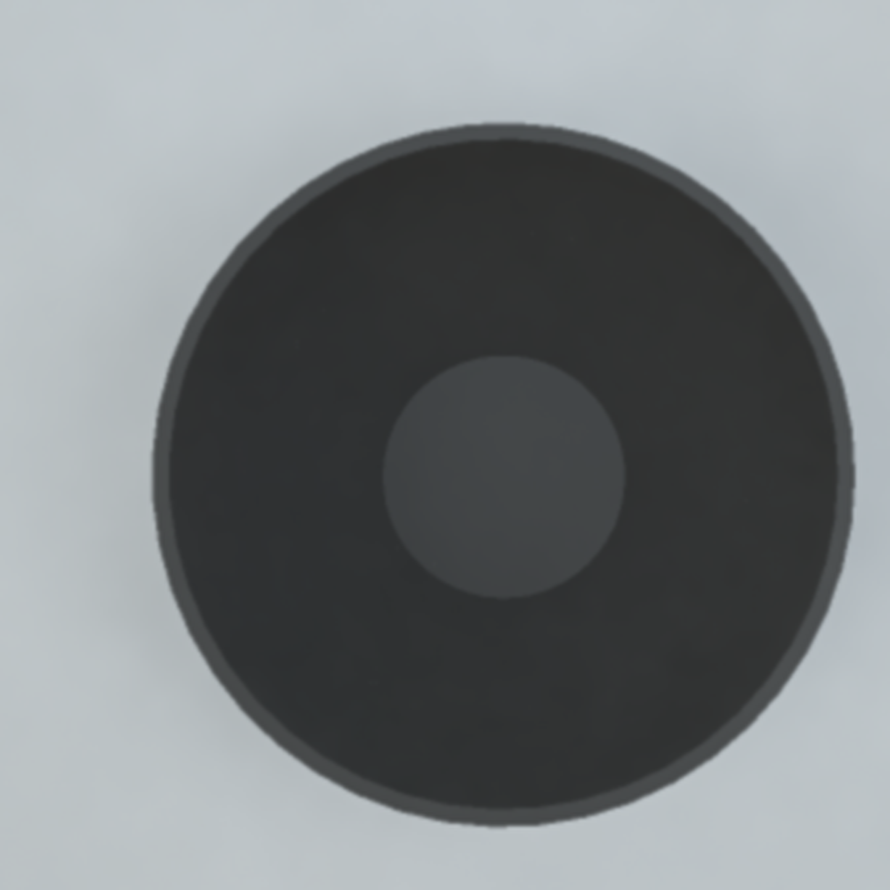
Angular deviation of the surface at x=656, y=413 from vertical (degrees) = 40
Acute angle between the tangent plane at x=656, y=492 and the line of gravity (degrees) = 42
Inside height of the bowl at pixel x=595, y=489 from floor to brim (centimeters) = 8.2
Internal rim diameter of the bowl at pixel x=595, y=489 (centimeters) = 16.7
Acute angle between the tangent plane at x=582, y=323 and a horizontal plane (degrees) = 51
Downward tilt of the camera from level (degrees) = 86
